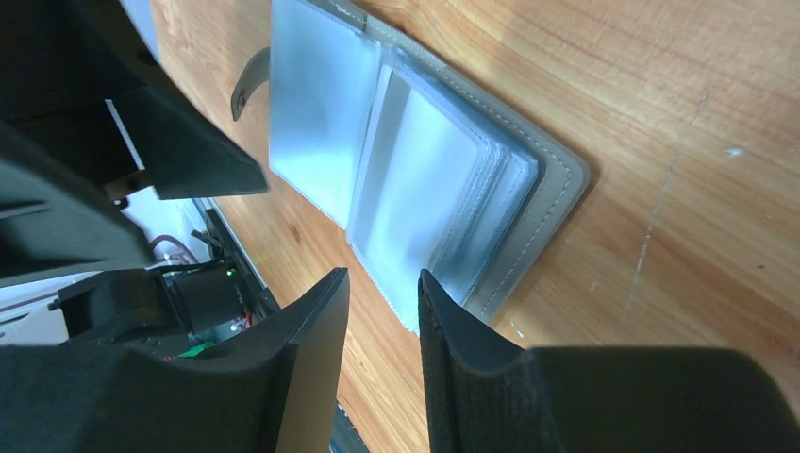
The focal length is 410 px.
Q1. Compute the distance from the fingertips to the card holder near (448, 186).
A1. Roughly 0.043 meters

